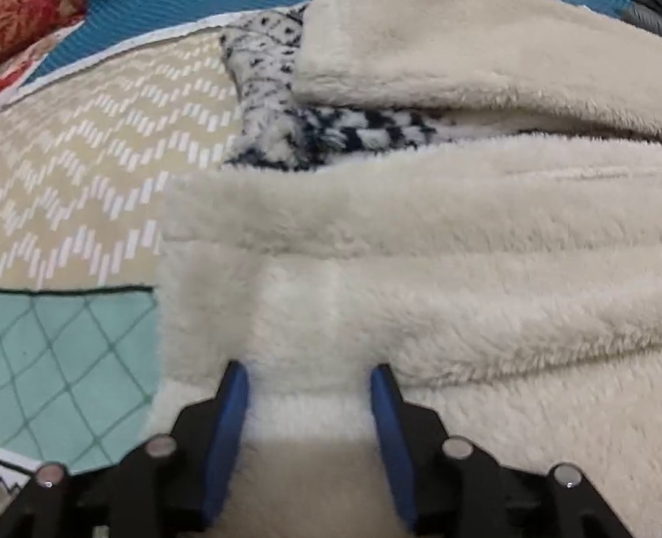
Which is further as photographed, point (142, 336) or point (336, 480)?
point (142, 336)

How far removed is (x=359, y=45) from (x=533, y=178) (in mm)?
100

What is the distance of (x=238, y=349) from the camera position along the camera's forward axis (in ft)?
0.37

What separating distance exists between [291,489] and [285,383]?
31 mm

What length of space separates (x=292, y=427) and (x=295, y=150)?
0.10 m

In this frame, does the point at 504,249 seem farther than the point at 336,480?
Yes

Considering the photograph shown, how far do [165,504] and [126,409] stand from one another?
0.06m

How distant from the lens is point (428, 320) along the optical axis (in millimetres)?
107

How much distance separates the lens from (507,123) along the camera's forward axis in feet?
0.51

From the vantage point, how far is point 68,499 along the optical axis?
0.06 meters

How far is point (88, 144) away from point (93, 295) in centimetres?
12.1

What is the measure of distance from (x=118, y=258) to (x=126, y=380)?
0.187ft

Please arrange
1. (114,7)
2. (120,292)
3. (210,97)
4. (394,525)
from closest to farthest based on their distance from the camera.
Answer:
(394,525) < (120,292) < (210,97) < (114,7)

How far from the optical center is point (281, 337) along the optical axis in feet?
0.37

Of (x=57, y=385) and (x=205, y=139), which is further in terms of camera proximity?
(x=205, y=139)

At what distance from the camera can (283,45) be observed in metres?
0.20

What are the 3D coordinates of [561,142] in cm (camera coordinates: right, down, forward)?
(9.8, -5.4, 13.4)

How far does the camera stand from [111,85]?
0.24m

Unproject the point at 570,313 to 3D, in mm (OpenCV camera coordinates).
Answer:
(74, 13, 101)

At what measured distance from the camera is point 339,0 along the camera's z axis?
172 mm

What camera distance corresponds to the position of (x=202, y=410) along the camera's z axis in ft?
0.29

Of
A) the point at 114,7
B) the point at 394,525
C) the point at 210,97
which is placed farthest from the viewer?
the point at 114,7

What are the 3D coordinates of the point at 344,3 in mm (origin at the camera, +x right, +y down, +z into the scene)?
(10, -143, 170)
